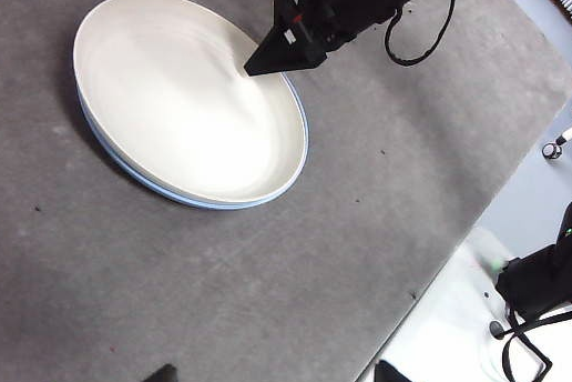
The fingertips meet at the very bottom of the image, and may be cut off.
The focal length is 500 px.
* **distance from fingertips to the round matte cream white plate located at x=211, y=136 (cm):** 35.0
